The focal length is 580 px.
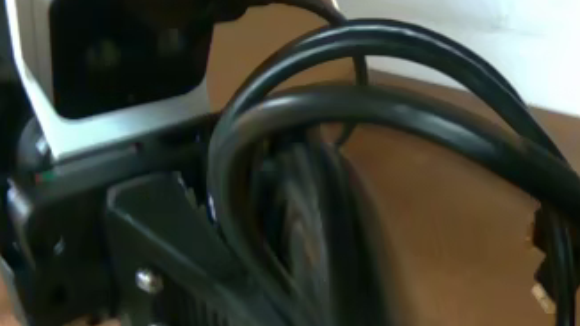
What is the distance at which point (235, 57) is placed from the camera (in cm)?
106.7

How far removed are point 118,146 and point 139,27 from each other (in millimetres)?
41

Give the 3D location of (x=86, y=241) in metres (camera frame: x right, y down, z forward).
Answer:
(-0.058, 0.023, 0.175)

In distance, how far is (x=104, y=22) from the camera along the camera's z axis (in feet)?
0.504

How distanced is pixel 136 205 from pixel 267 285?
4.5 centimetres

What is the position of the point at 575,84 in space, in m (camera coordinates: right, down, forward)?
(0.392, -0.108, 0.749)

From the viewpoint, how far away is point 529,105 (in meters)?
0.842

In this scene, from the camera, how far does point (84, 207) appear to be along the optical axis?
17.0cm

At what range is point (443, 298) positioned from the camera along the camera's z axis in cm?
60.9

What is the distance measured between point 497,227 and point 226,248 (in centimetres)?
57.3

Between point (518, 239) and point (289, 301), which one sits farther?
point (518, 239)

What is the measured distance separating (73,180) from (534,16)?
724mm

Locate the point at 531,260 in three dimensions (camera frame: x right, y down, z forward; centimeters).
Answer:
(26.4, 10.7, 60.0)

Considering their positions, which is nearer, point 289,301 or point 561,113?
point 289,301

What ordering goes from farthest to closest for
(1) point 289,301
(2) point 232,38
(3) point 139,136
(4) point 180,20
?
(2) point 232,38
(3) point 139,136
(4) point 180,20
(1) point 289,301

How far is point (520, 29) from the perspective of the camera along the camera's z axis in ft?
2.560

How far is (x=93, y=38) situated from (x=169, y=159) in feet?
0.138

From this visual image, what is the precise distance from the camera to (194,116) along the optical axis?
0.650ft

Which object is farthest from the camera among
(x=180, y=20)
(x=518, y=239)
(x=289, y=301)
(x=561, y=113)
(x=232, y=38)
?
(x=232, y=38)

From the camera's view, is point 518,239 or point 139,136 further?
point 518,239

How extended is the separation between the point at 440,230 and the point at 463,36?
0.348 m

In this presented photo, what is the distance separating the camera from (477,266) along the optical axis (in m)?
0.627

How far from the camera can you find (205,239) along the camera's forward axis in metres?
0.158
